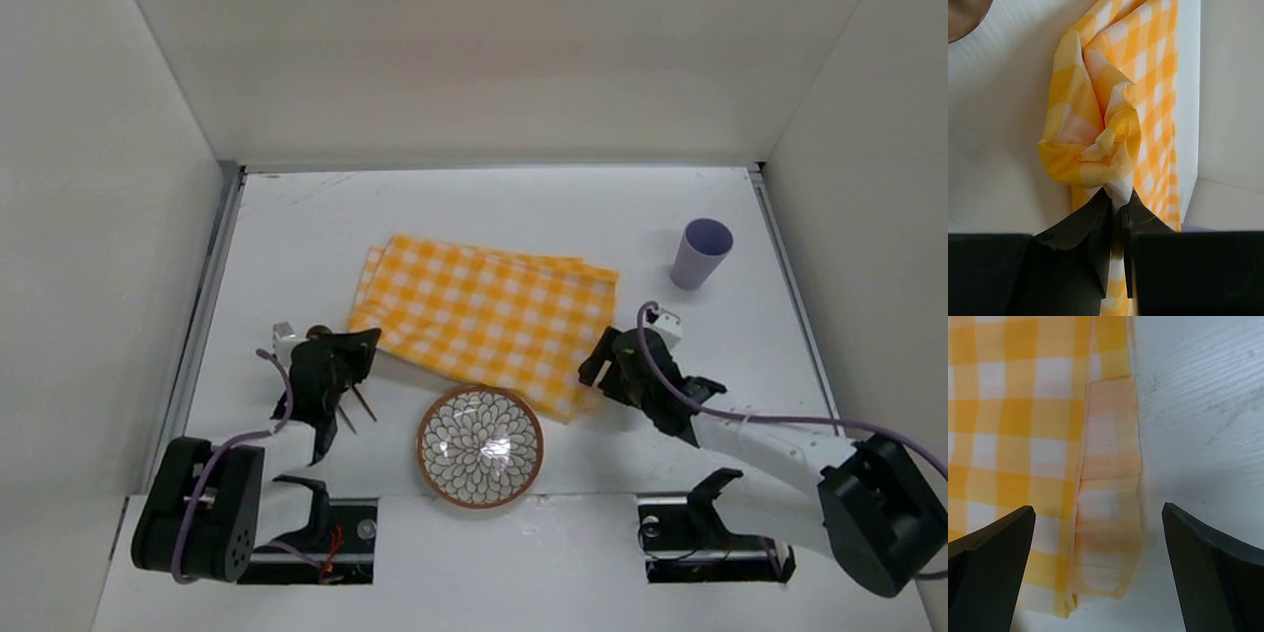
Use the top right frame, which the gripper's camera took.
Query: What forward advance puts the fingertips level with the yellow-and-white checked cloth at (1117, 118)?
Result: 0.6 centimetres or so.
